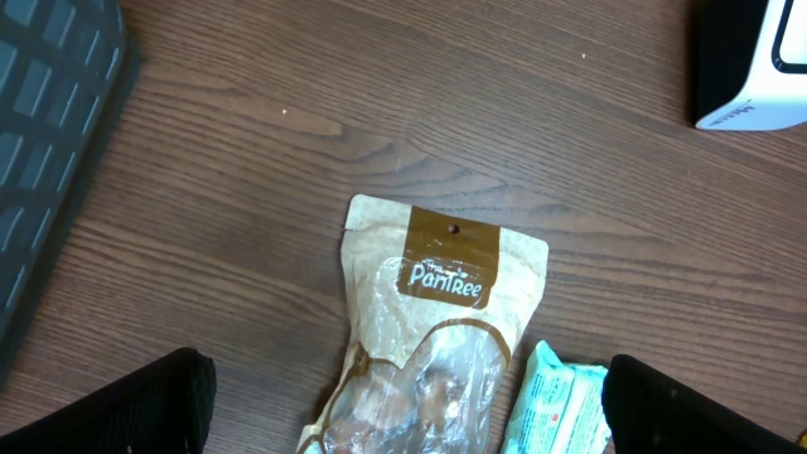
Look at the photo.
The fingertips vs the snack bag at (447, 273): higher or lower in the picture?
lower
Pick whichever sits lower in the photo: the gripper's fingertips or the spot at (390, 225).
the gripper's fingertips
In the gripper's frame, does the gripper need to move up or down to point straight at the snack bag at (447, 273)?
down
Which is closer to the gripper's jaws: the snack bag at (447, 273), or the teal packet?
snack bag
